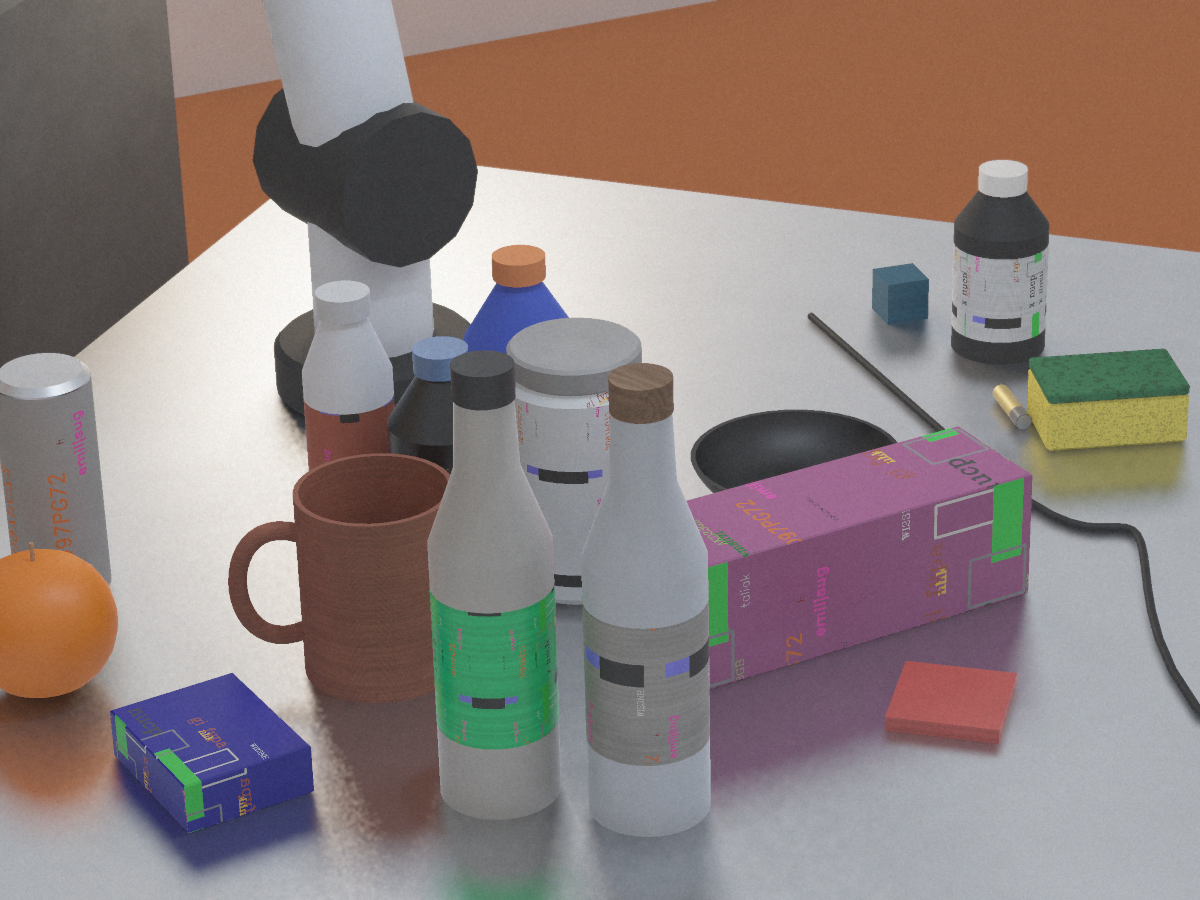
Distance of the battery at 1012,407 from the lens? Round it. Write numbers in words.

Seven feet.

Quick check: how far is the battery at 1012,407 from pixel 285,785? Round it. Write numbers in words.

Two feet.

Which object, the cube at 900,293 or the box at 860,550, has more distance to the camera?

The cube.

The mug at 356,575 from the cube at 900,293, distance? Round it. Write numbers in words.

Two feet.

